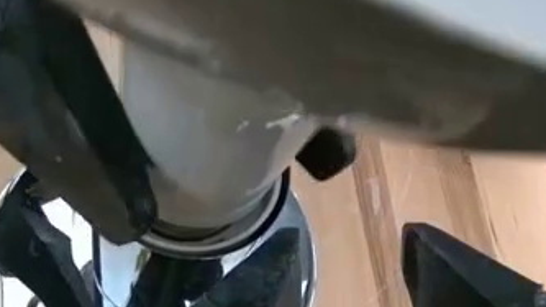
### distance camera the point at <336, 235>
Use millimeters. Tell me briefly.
That's 193 mm.

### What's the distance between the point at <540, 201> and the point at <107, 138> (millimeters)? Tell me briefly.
Looks like 196 mm.

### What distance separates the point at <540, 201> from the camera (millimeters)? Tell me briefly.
The camera is 223 mm from the point at <540, 201>.

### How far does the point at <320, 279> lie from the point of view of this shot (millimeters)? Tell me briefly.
Somewhere near 183 mm.

